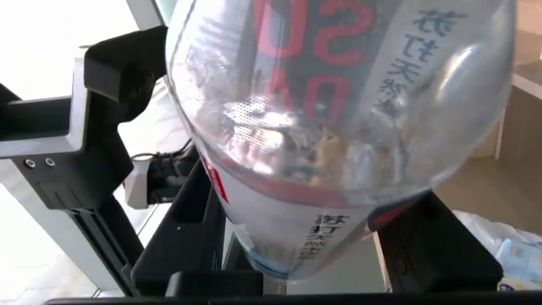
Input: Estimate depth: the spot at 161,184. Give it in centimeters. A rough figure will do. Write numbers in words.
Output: seventy-seven centimetres
